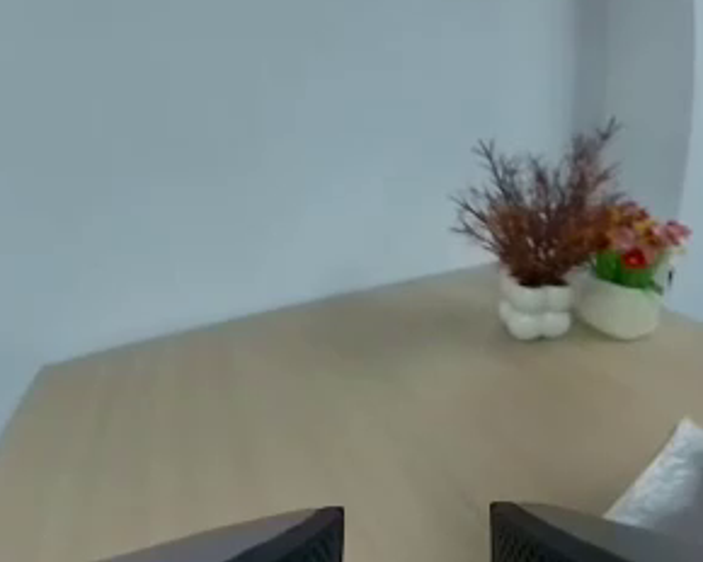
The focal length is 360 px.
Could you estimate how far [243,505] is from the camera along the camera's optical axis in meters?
0.273

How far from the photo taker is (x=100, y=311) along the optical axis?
0.610m

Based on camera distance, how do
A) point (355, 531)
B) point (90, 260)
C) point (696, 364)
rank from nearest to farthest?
point (355, 531) < point (696, 364) < point (90, 260)

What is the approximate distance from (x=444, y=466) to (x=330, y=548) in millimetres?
239

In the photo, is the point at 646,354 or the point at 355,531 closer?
the point at 355,531

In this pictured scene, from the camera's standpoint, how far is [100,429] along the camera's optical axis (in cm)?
39.1

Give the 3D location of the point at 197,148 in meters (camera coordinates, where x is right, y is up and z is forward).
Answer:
(-0.263, 0.225, 0.608)

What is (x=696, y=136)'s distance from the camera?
2.203 feet

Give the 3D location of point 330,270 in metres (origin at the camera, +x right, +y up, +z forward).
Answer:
(-0.042, 0.022, 0.738)

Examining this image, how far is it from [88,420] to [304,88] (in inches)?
24.20

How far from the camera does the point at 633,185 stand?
824 mm

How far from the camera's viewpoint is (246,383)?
18.11 inches

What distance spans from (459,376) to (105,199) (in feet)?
2.037

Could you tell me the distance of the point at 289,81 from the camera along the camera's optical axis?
626 millimetres

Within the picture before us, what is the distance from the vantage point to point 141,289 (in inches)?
24.73

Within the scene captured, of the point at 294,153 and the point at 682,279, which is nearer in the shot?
the point at 294,153

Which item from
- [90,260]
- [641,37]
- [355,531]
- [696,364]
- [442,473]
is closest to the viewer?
[355,531]

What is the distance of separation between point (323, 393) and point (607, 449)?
0.311 m

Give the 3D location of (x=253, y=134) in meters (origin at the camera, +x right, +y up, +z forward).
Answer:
(-0.174, 0.256, 0.631)

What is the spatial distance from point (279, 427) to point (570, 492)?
28.8 cm

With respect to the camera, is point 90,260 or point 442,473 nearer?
point 442,473

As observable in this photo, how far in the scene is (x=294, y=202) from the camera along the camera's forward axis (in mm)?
684

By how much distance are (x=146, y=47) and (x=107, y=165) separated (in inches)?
7.97
